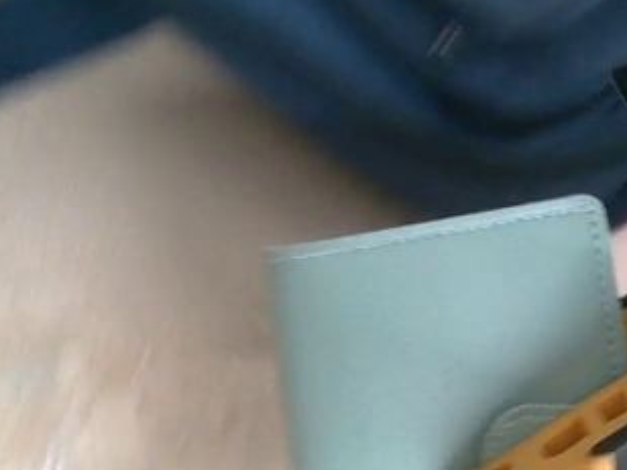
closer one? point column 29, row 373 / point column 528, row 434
Point column 528, row 434.
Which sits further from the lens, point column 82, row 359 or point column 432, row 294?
Point column 82, row 359.
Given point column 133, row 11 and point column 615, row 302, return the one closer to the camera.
Point column 615, row 302.
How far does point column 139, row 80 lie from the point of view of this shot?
23.9 centimetres.
